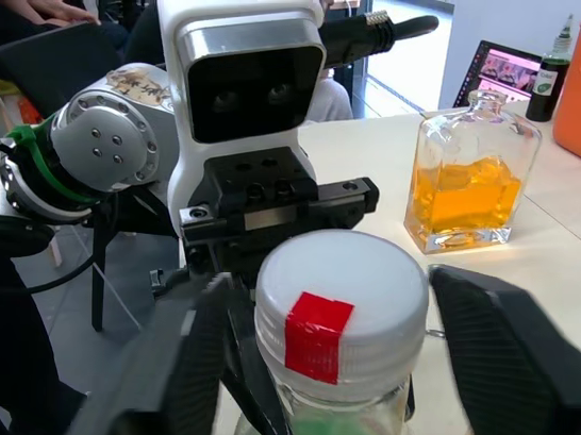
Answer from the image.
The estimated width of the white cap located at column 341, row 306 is 3.3 cm.
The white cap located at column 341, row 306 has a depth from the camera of 7.8 cm.
